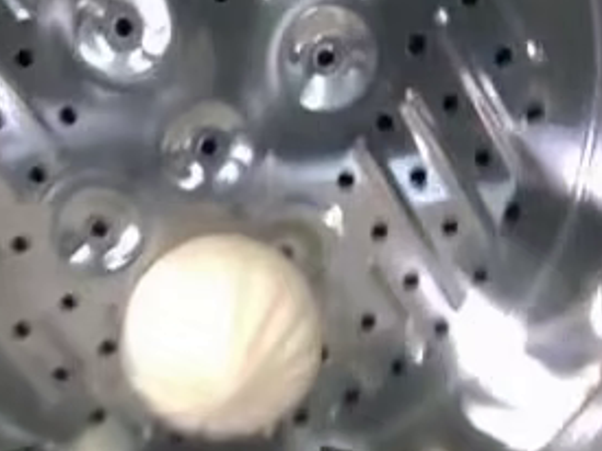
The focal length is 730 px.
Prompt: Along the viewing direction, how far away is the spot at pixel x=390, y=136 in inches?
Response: 11.2 in

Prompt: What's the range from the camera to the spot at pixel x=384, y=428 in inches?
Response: 11.9 in

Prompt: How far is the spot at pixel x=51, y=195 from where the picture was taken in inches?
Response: 10.4 in

